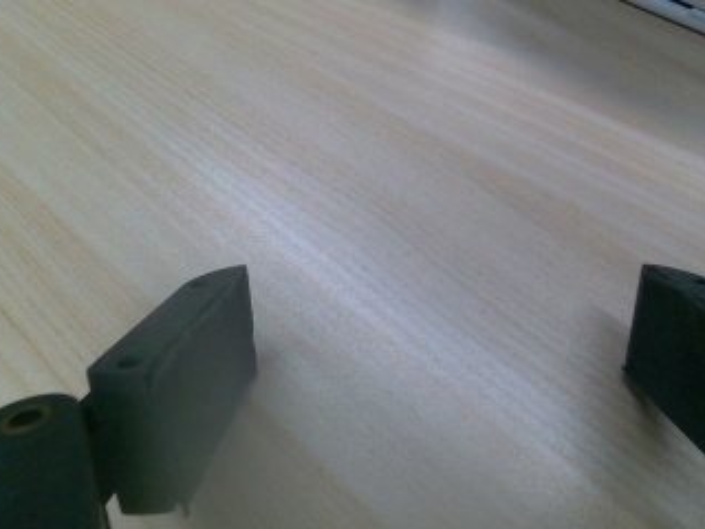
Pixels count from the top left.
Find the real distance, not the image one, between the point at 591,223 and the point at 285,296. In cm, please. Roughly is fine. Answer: 9 cm
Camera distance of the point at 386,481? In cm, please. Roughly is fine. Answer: 9 cm
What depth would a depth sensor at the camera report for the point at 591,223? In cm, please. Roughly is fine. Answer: 13 cm
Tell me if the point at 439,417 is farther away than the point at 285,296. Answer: no
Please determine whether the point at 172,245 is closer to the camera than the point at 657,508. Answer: no
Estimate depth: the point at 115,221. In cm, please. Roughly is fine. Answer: 14 cm
